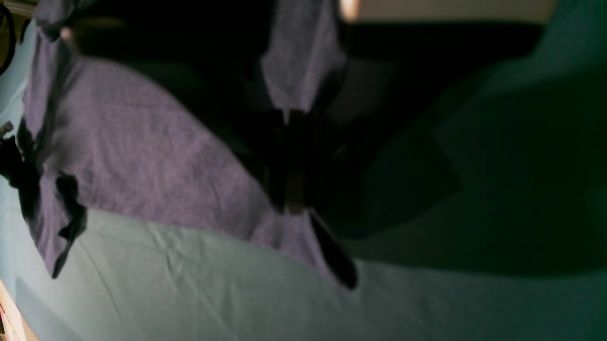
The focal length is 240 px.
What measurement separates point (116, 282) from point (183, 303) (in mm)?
114

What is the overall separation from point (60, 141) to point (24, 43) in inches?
17.99

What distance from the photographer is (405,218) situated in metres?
0.117

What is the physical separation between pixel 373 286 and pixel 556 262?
7.3 centimetres

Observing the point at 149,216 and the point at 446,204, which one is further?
the point at 149,216

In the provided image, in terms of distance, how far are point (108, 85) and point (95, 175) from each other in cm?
10.5

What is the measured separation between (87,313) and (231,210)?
28.8 cm

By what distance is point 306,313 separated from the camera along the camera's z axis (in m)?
0.153

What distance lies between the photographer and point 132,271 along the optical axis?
0.258 metres

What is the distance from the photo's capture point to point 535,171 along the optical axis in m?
0.098

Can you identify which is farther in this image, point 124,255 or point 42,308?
point 42,308

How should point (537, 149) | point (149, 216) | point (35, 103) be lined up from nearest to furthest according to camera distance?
point (537, 149) < point (149, 216) < point (35, 103)

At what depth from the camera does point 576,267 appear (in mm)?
93

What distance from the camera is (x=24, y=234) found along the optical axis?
19.04 inches

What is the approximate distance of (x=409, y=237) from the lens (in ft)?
0.383

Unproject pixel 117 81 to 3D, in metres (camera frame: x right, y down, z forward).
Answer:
(-0.203, -0.097, 0.279)

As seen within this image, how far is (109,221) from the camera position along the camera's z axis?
0.932ft

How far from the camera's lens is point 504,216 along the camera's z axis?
0.331ft

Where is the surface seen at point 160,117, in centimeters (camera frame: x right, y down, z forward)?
(-13.7, -5.0, 24.1)

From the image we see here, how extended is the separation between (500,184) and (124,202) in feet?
1.036

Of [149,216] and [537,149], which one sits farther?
[149,216]

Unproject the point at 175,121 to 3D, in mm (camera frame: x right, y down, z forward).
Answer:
(-117, -44, 228)

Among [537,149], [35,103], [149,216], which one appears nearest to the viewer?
[537,149]
